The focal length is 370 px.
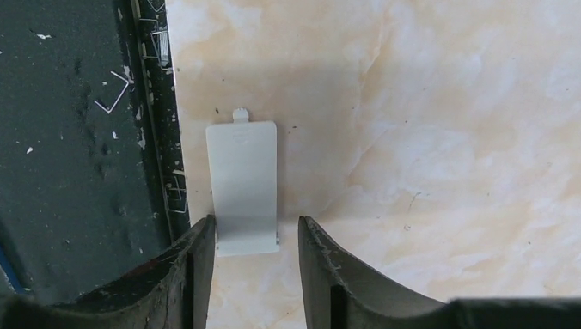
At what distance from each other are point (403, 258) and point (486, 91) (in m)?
0.084

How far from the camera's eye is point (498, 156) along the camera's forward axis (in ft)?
0.503

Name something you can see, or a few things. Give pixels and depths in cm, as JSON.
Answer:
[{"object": "detached white cover plate", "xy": [243, 185], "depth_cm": 13.4}]

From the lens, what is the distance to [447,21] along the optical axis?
0.393 feet

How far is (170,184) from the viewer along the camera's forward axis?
0.136m

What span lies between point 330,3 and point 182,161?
0.234 feet

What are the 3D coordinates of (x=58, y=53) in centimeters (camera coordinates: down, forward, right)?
(-3.2, 10.2, -6.7)

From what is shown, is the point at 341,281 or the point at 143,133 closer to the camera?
the point at 341,281

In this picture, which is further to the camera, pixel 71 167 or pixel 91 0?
pixel 71 167

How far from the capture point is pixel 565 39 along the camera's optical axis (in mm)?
130

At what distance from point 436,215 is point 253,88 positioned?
3.91 inches

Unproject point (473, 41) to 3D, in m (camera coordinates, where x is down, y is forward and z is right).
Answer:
(-0.040, 0.125, 0.059)

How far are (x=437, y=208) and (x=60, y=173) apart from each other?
0.149 metres

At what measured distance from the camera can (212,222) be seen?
136 mm

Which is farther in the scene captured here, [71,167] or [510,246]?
[510,246]

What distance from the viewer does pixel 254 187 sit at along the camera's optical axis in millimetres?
136

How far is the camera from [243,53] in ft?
0.375

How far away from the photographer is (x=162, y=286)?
7.8 centimetres
